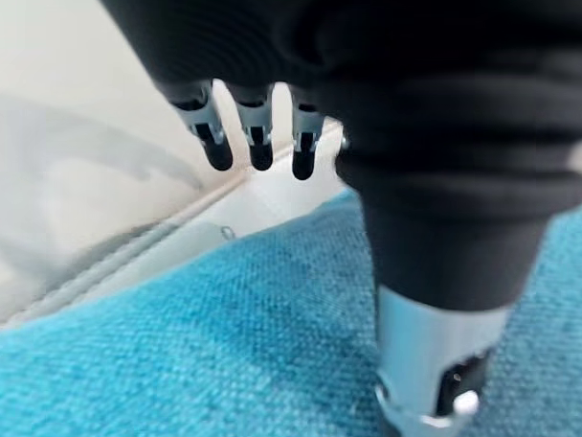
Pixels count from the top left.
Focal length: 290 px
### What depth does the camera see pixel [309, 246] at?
About 0.15 m

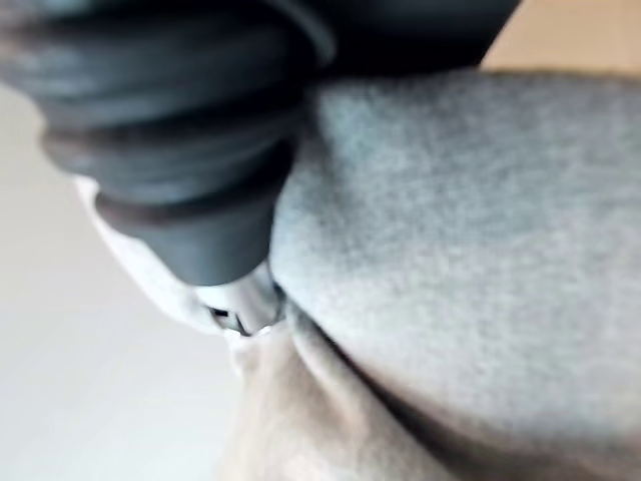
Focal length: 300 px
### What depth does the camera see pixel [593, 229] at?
About 0.06 m

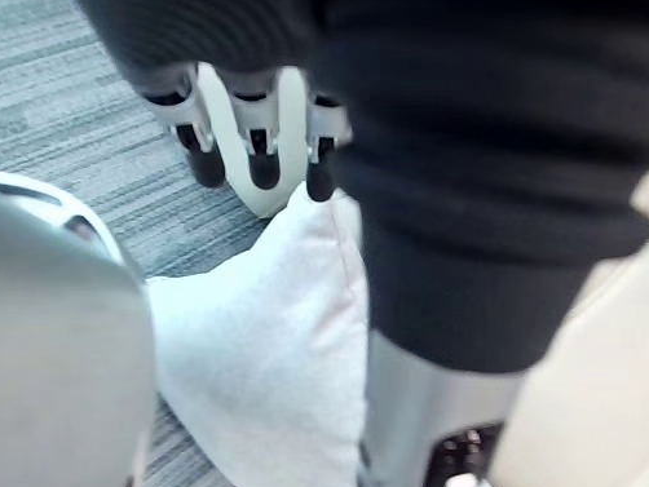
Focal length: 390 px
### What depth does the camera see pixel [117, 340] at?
About 0.13 m

